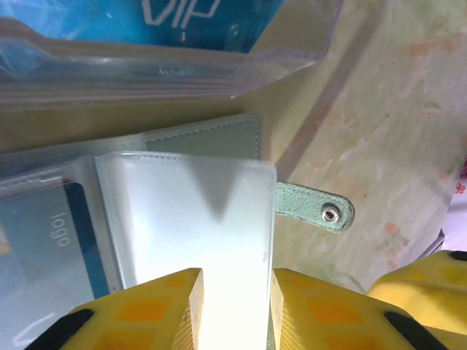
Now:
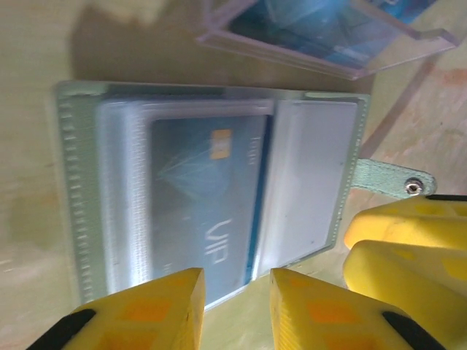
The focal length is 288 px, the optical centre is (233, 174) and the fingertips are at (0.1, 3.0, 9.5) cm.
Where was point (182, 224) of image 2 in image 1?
out of view
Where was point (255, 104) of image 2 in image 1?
[34, 178]
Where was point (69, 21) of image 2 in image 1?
out of view
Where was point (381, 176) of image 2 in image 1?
[296, 200]
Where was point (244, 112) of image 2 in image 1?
[16, 193]
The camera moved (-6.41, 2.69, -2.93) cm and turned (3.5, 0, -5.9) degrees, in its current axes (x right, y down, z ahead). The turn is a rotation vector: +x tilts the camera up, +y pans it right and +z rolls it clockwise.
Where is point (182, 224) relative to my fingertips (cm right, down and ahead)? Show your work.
In image 1: out of view, so can't triangulate
Depth by eye ≈ 10.6 cm
Right of the camera = (x - centre x) * depth / focal length = (182 - 233) * 10.6 / 288 = -1.9 cm
Down from the camera = (y - centre y) * depth / focal length = (224 - 174) * 10.6 / 288 = 1.8 cm
From the fingertips = (right, down, depth) - fingertips = (-1.9, 1.8, 10.6) - (0.1, 3.0, 9.5) = (-2.0, -1.2, 1.1) cm
Between the fingers? maybe
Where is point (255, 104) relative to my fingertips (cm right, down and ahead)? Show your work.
In image 1: (34, 178)
Lens distortion: small
With the camera's turn undone = (34, 178) rotated by (-3.5, 0, 5.9) degrees = (34, 175)
Shift in x = 34 - 255 = -221 px
Pixels from centre = 34 - 233 = -199 px
Depth = (focal length * move right - pixels from centre * move ahead) / shift = (288 * (-6.41) - (-199) * (-2.93)) / (-221) = (-1846.08 - 583.07) / (-221) = -2429.15 / (-221) = 11.0 cm
Right of the camera = (x - centre x) * depth / focal length = (255 - 233) * 11.0 / 288 = 0.8 cm
Down from the camera = (y - centre y) * depth / focal length = (104 - 174) * 11.0 / 288 = -2.7 cm
From the fingertips = (right, down, depth) - fingertips = (0.8, -2.7, 11.0) - (0.1, 3.0, 9.5) = (0.7, -5.7, 1.5) cm
Between the fingers? no
